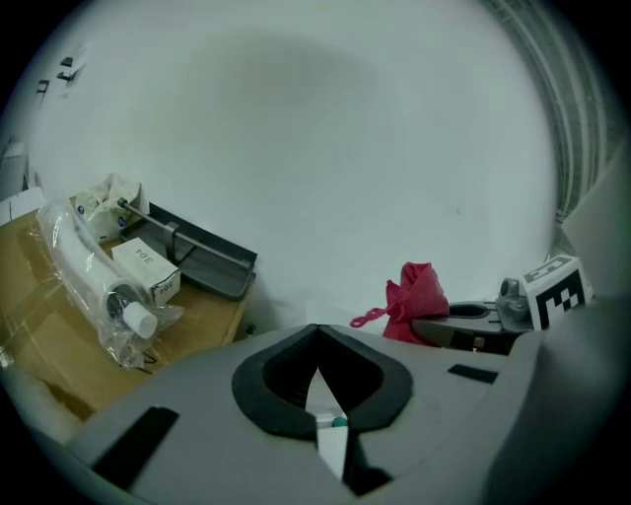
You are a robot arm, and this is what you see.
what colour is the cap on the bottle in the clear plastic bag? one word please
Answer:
white
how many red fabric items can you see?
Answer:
there is one red fabric item.
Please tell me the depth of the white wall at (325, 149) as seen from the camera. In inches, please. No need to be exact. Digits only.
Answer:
10
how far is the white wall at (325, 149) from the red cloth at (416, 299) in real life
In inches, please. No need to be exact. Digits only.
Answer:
11
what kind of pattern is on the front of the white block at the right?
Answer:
it has a black and white pattern of squares, like a fiducial marker.
